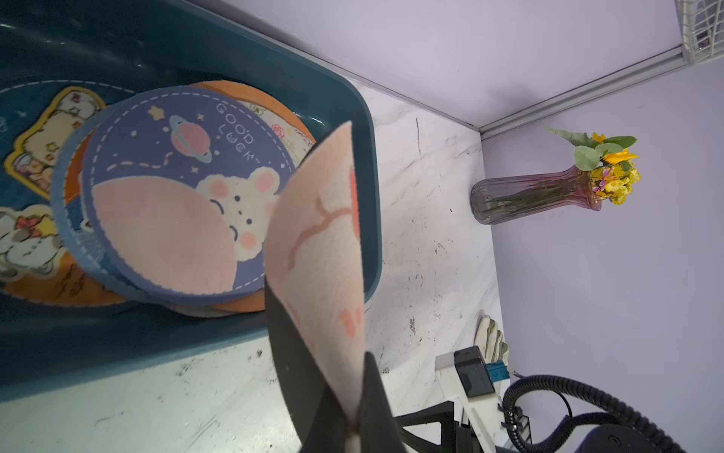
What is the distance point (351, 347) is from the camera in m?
0.07

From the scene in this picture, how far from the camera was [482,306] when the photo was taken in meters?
0.58

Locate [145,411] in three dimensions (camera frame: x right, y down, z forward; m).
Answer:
(-0.177, 0.147, 0.212)

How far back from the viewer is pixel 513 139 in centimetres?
65.1

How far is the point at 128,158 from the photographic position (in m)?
0.19

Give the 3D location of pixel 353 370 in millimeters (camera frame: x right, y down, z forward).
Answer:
(-1, 39, 72)

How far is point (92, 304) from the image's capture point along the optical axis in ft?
0.64

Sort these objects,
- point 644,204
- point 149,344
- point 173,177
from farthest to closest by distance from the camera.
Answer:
1. point 644,204
2. point 173,177
3. point 149,344

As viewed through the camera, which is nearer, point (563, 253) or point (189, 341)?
point (189, 341)

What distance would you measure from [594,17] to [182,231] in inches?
23.18

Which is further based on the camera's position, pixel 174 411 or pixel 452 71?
pixel 452 71

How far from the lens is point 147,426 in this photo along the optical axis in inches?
8.32

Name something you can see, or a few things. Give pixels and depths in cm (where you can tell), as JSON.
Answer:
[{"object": "coaster", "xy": [317, 242]}, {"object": "stacked coasters", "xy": [169, 204], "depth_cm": 20.5}]

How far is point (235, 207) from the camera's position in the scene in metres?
0.23

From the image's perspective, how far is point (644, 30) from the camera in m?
0.40

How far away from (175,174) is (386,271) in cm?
29.4

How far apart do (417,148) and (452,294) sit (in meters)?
0.28

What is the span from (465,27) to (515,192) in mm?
323
